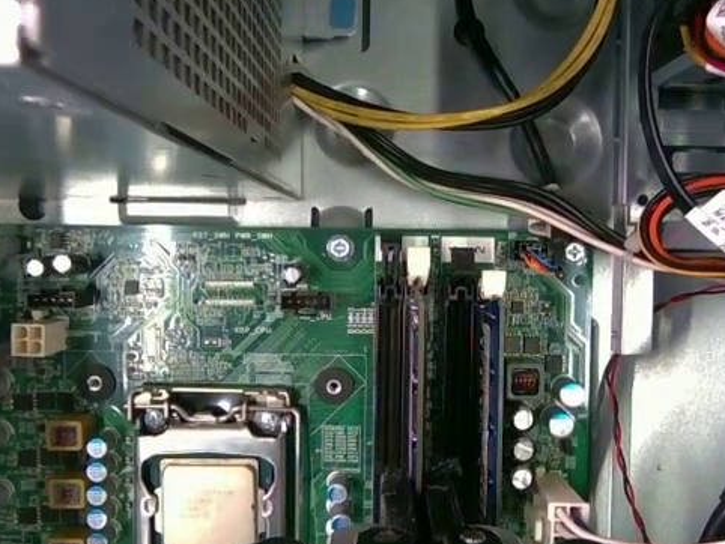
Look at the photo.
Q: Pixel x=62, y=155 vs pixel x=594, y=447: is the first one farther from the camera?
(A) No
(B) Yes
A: (A) No
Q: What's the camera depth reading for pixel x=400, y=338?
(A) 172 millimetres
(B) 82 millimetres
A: (A) 172 millimetres
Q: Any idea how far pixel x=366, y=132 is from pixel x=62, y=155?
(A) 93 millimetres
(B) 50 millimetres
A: (A) 93 millimetres
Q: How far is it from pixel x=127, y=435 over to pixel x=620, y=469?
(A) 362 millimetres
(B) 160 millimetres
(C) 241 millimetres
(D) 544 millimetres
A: (B) 160 millimetres
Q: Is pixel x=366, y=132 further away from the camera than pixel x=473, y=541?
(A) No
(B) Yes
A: (B) Yes
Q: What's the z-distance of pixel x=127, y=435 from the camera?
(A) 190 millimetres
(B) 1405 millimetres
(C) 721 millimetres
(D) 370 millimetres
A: (A) 190 millimetres
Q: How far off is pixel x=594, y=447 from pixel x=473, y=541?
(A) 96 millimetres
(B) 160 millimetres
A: (A) 96 millimetres
